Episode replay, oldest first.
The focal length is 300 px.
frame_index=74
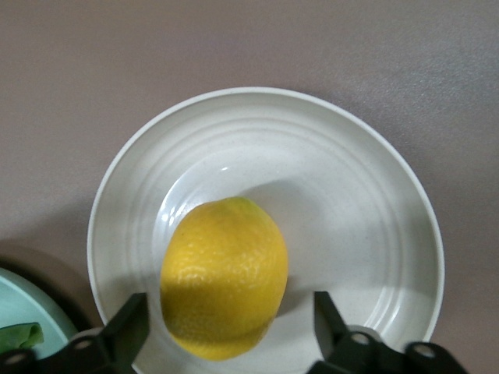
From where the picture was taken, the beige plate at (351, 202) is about 167 mm away.
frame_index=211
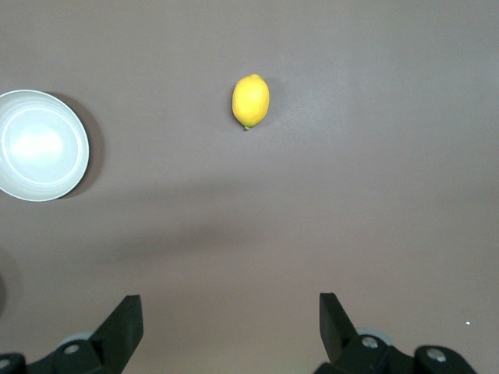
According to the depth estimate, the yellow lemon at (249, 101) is 504 mm from the camera.
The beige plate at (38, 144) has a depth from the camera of 547 mm.
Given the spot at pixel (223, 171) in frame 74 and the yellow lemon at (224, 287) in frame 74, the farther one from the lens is the spot at pixel (223, 171) in frame 74.
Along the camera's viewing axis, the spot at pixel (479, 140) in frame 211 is 575 mm out.
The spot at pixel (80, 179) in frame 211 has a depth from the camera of 541 mm.
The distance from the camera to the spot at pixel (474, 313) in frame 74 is 173 mm.
